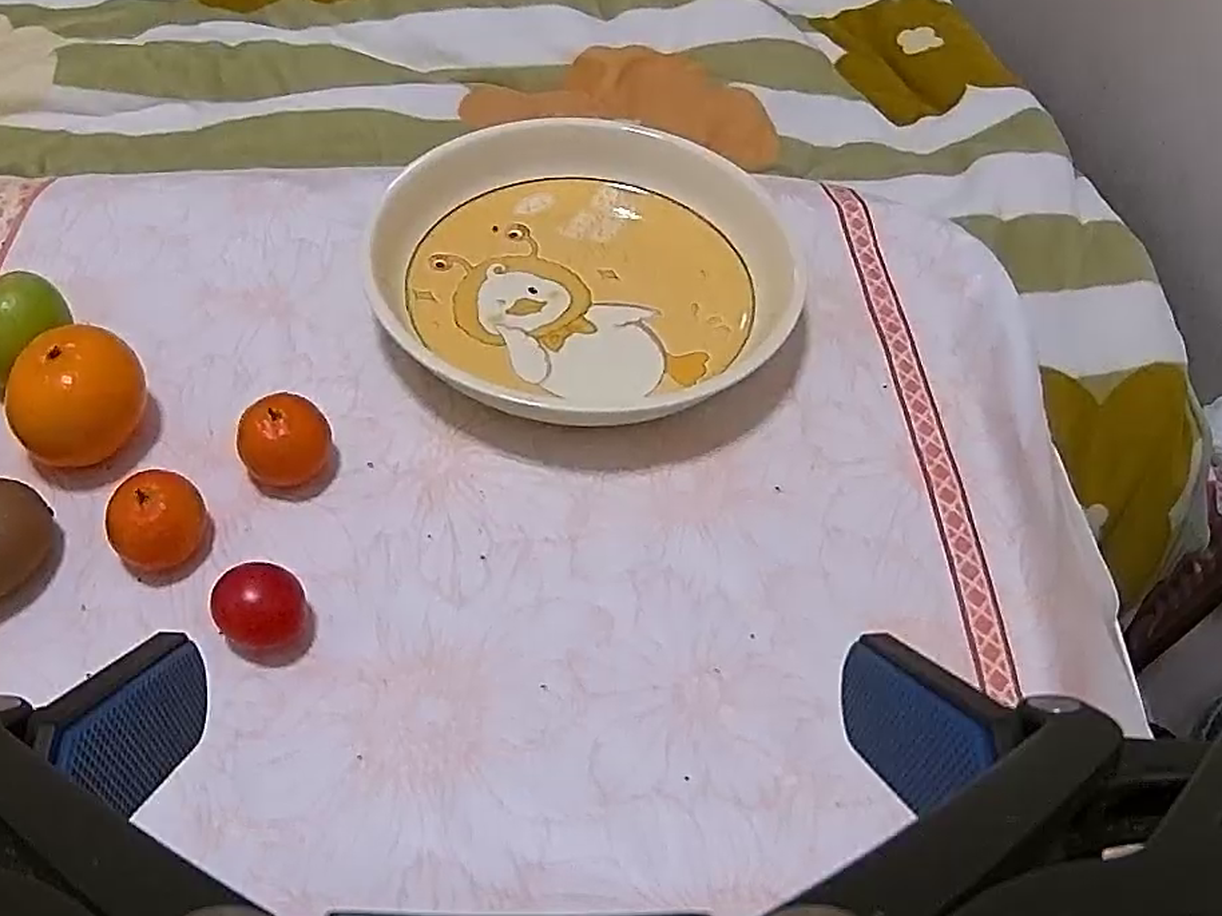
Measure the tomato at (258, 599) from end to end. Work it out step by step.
True span ~ 3.1 cm
Edges: (258, 563), (258, 651)
Apparent span = 651 - 563 = 88 px
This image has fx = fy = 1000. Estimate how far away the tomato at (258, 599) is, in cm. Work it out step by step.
Depth = focal length * true span / apparent span = 1000 * 3.1 / 88 = 35.2 cm
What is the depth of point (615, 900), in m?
0.288
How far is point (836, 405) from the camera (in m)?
0.427
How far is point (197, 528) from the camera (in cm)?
36.1
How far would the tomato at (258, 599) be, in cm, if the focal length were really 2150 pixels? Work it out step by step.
Depth = focal length * true span / apparent span = 2150 * 3.1 / 88 = 75.7 cm
